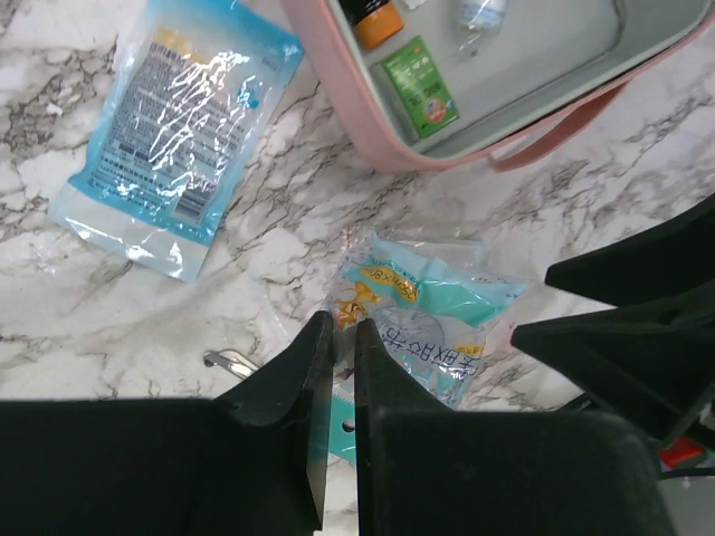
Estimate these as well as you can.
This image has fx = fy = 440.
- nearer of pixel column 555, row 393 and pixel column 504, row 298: pixel column 504, row 298
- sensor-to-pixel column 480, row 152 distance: 0.251 metres
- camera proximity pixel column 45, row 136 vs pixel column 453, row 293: pixel column 453, row 293
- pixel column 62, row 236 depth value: 0.277 metres
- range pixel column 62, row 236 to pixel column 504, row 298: 0.274 metres
